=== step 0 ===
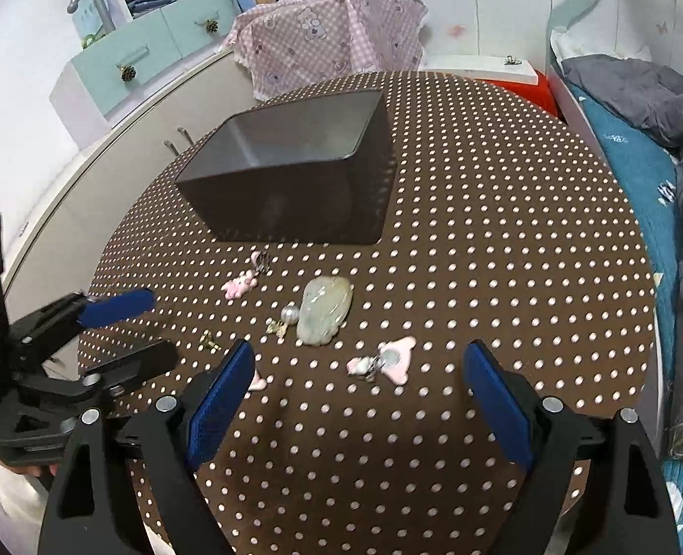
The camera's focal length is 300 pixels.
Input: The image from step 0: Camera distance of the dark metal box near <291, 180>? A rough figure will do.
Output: About 6 inches.
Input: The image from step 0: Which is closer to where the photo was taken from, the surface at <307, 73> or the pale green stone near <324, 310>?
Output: That would be the pale green stone near <324, 310>.
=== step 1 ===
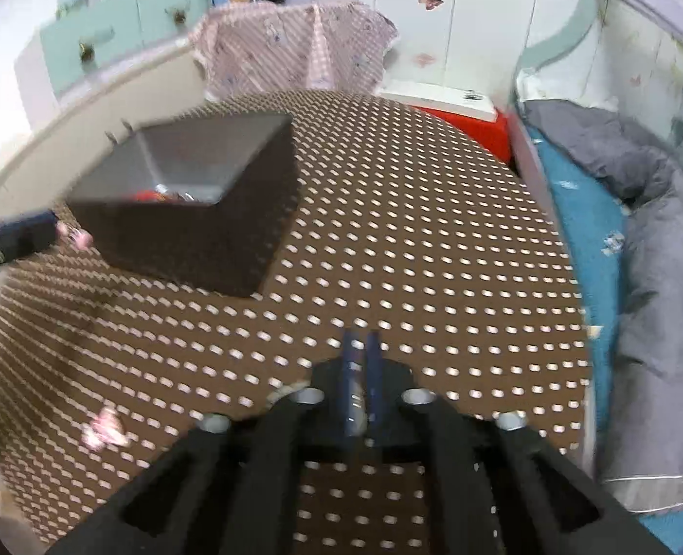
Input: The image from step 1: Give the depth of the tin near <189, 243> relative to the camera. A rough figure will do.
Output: It's 5 inches away.
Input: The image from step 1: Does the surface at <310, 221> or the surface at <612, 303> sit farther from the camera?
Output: The surface at <612, 303> sits farther back.
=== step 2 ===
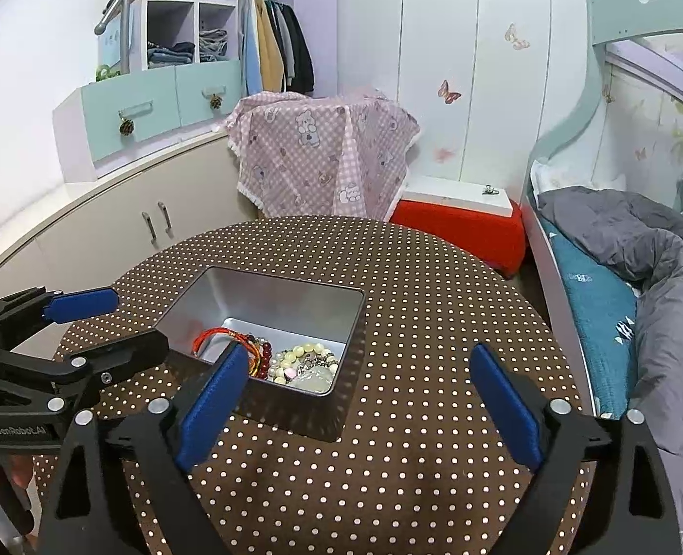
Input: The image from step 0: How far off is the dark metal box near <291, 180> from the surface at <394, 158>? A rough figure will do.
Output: It comes to 4 inches.
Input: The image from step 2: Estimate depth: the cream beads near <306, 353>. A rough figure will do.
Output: Approximately 10 inches.
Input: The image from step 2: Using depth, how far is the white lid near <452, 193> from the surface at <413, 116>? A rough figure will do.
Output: Roughly 19 inches.
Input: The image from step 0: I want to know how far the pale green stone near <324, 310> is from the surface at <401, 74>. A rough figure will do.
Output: Estimated: 14 inches.
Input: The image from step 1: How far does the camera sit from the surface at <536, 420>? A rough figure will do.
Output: 5 inches or so.
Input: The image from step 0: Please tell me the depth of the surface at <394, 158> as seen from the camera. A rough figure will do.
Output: About 9 inches from the camera.
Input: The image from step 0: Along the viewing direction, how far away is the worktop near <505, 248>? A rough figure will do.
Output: Approximately 7 inches.
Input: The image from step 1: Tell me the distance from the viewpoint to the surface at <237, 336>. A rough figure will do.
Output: Maybe 6 inches.
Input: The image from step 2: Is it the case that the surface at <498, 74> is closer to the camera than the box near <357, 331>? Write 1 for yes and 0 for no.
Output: 0
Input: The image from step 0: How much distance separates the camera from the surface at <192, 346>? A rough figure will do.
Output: It's roughly 7 inches from the lens.
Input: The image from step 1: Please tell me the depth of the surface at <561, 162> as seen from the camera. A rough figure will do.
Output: Its depth is about 31 inches.
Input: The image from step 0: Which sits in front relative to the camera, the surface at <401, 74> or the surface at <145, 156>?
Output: Looks like the surface at <401, 74>.
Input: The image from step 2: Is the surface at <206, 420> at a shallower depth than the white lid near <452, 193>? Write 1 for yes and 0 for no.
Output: 1
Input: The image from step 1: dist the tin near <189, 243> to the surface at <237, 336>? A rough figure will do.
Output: That's roughly 2 inches.
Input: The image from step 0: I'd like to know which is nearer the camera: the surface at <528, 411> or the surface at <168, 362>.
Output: The surface at <528, 411> is in front.
